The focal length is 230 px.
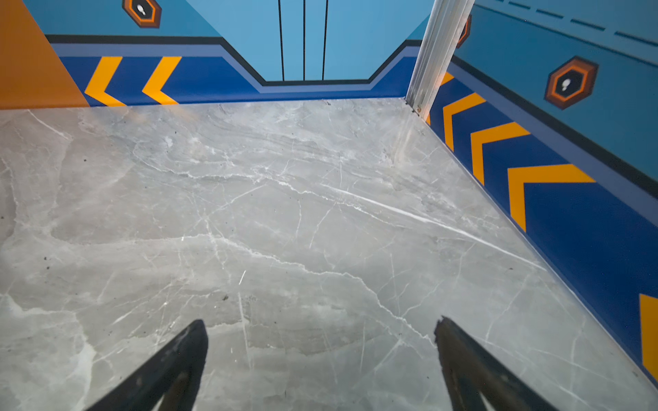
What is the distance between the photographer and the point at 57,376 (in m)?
0.146

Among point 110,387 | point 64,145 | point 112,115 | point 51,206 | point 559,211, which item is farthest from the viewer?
point 112,115

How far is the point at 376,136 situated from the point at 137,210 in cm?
30.6

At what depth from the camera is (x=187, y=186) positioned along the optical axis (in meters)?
0.257

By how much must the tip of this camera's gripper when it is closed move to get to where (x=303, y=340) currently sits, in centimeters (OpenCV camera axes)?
(-1.3, 4.5, 7.3)

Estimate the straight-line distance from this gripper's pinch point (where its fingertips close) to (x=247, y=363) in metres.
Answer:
0.096

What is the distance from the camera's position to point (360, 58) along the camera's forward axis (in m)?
0.415

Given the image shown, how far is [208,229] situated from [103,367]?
110mm

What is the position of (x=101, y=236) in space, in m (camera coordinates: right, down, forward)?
(-0.202, 0.032, 0.211)

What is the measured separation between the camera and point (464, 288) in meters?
0.198

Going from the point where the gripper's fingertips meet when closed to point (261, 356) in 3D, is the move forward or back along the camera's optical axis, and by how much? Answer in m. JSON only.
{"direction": "forward", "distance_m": 0.065}

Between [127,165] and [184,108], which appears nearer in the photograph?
[127,165]

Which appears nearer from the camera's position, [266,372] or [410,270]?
[266,372]

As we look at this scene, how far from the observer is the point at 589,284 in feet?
0.785

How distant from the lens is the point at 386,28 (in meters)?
0.391

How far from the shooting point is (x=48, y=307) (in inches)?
6.72

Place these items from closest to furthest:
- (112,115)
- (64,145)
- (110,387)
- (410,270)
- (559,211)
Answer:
(110,387) < (410,270) < (559,211) < (64,145) < (112,115)

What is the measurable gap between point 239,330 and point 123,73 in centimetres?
42.2

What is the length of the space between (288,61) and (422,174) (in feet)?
0.941

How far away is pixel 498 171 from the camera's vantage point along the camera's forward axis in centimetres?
32.9

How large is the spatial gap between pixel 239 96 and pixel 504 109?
1.369 ft

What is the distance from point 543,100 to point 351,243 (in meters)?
0.275

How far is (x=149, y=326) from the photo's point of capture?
0.167m

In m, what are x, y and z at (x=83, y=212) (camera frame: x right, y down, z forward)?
(-0.235, 0.012, 0.226)

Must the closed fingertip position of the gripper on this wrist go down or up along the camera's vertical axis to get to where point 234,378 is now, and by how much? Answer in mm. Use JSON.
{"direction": "down", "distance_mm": 59}

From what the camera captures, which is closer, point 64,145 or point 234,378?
point 234,378

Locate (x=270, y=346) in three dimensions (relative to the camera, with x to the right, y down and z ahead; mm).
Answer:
(-37, 97, 163)
